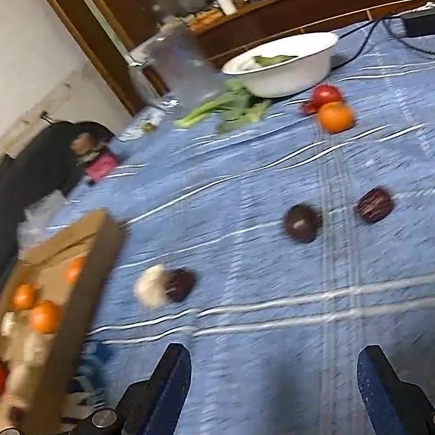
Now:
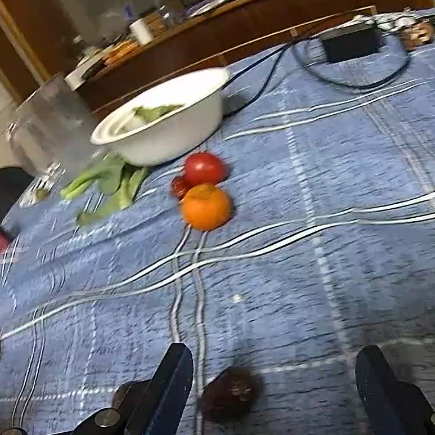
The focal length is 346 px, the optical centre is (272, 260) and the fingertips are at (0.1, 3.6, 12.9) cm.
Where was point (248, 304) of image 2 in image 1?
[378, 164]
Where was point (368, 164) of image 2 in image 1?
out of view
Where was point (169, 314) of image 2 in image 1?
[318, 175]
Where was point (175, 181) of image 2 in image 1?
[304, 103]
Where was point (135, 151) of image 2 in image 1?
[264, 83]
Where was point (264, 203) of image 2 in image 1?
[378, 117]
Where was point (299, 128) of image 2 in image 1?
[394, 77]
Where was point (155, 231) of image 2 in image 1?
[290, 136]
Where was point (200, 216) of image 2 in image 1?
[334, 121]
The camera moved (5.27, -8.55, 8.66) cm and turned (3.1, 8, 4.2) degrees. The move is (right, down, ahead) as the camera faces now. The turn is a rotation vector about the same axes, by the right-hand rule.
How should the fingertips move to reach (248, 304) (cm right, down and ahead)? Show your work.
In image 1: (378, 164)
Lens distortion: too large to triangulate
Depth by eye ≈ 17.3 cm
Right of the camera = (x - centre x) × depth / focal length = (248 - 272) × 17.3 / 346 = -1.2 cm
Down from the camera = (y - centre y) × depth / focal length = (304 - 260) × 17.3 / 346 = 2.2 cm
From the fingertips = (right, down, depth) - fingertips = (-1.2, 2.2, 17.3) - (0.1, 3.6, 12.9) = (-1.3, -1.4, 4.4) cm
Between the fingers? no
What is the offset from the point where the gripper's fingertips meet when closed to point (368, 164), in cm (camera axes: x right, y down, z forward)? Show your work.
In image 1: out of view, so can't triangulate
Depth by eye ≈ 20.6 cm
Right of the camera ≈ 6.1 cm
Down from the camera ≈ -6.1 cm
From the fingertips = (right, down, depth) - fingertips = (6.1, -6.1, 20.6) - (0.1, 3.6, 12.9) = (6.0, -9.7, 7.7) cm
Between the fingers? no
